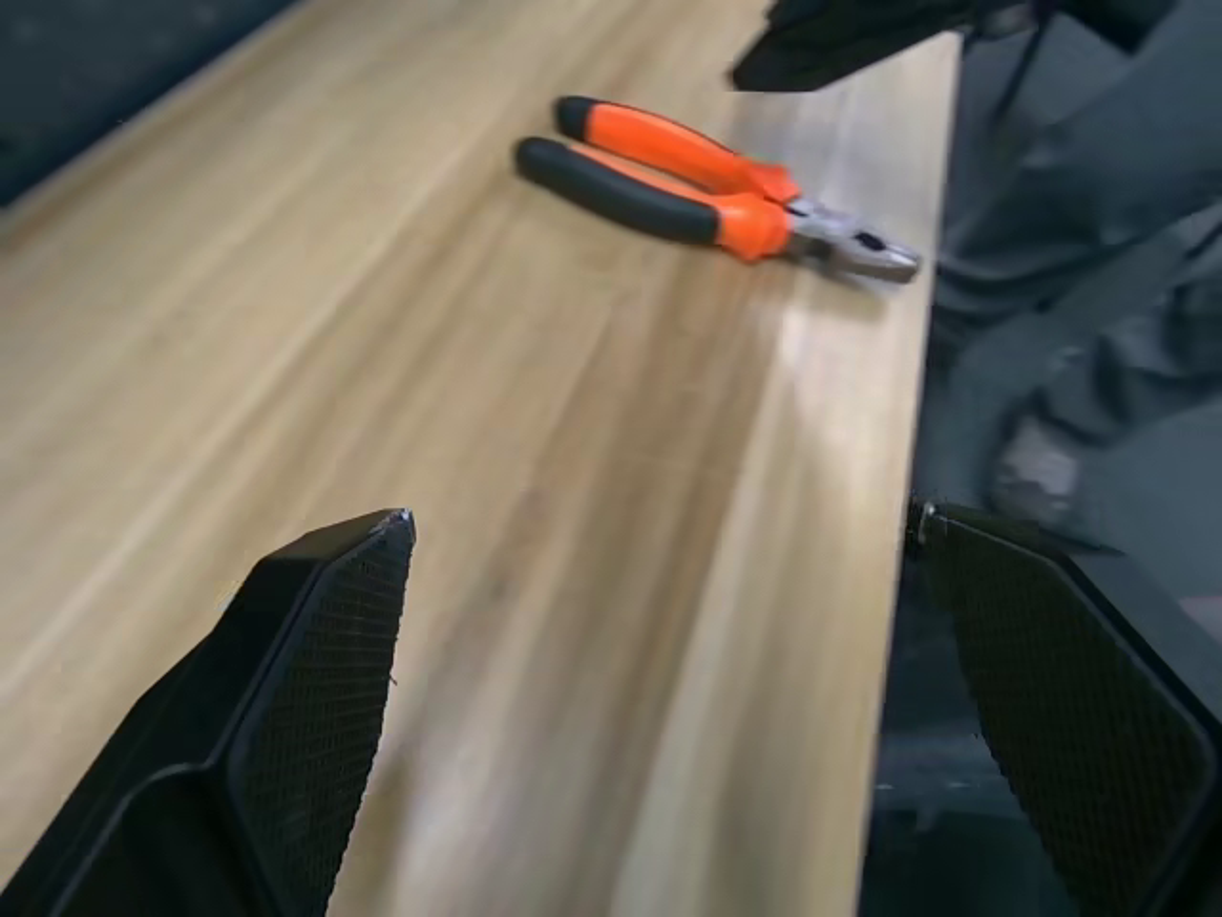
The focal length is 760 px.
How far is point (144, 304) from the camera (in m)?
0.238
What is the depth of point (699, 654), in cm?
20.7
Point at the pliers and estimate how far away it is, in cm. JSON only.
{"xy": [745, 205], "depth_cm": 28.4}
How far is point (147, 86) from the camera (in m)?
0.290
